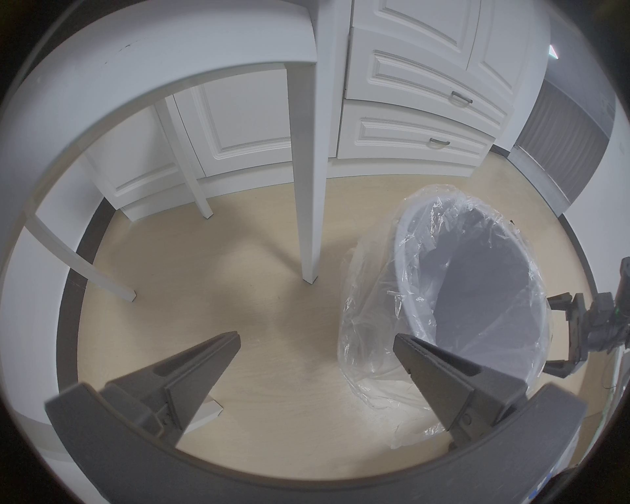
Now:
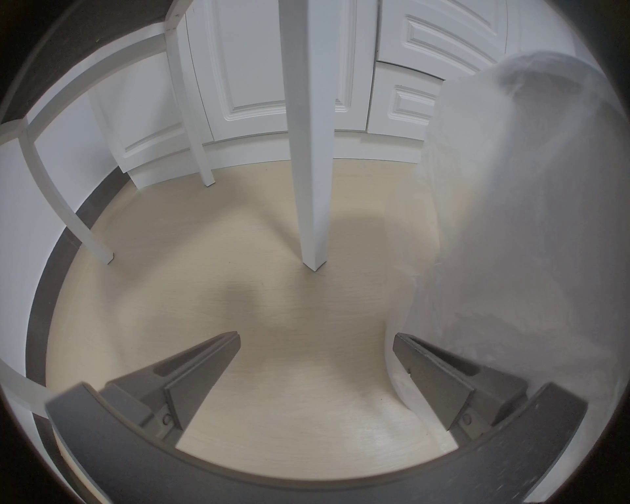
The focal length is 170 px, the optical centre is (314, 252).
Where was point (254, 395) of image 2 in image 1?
[290, 367]
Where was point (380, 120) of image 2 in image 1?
[347, 147]
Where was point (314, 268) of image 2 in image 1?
[311, 281]
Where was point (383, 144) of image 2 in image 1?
[351, 165]
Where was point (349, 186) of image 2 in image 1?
[326, 209]
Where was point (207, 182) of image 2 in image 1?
[206, 214]
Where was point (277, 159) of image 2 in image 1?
[262, 185]
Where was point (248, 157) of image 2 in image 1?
[237, 186]
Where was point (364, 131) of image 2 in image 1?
[335, 157]
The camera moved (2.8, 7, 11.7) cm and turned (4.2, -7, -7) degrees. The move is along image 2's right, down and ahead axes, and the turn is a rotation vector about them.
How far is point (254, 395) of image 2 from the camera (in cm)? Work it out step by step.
In image 1: (290, 367)
Lens distortion: too large to triangulate
Depth ~ 14.3 cm
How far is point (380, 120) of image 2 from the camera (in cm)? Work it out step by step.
In image 1: (347, 147)
Lens distortion: too large to triangulate
Depth ~ 34.7 cm
